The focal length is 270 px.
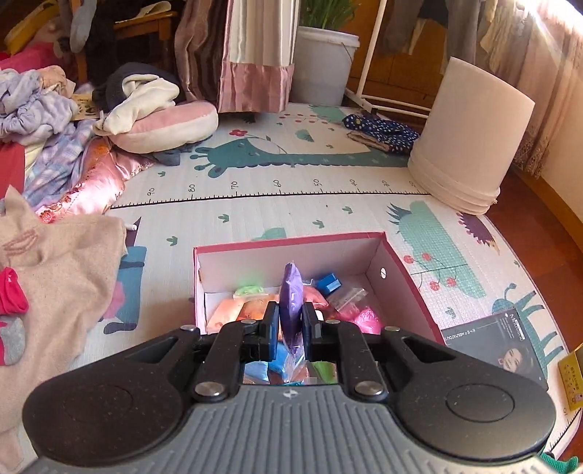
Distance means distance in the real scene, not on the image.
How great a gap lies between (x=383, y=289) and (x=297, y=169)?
406mm

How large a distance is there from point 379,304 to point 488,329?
0.710 ft

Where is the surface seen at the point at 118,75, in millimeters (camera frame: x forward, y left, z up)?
(537, 469, 461)

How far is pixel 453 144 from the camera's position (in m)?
0.602

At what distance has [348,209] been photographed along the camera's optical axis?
60.3 centimetres

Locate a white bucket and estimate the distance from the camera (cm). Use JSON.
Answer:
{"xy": [470, 146], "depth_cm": 56.8}

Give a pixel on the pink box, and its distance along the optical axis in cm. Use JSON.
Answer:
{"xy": [288, 244], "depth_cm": 37.0}

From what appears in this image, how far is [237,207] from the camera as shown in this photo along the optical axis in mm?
565

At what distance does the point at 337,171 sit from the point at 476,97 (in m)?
0.442

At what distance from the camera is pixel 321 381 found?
1.040ft

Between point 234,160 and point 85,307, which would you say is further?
point 234,160

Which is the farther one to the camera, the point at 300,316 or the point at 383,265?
the point at 383,265

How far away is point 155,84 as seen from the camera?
573mm

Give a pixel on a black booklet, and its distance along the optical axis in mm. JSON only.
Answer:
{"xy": [499, 343], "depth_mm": 352}

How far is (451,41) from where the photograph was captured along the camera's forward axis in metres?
0.781

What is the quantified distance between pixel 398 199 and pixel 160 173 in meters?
0.615

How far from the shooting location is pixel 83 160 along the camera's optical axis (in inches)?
19.67

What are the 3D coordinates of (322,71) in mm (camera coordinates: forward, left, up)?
(1000, -144, 737)

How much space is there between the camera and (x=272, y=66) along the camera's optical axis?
68.7cm

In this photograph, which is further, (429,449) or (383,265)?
(383,265)

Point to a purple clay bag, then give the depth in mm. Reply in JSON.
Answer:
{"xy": [291, 291], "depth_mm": 141}
